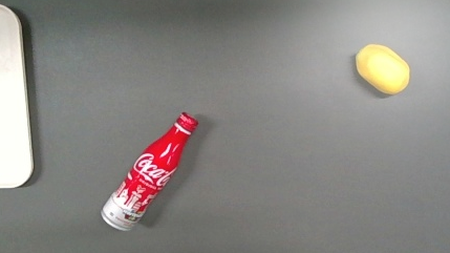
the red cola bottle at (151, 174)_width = 0.052 m.
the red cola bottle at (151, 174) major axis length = 0.197 m.
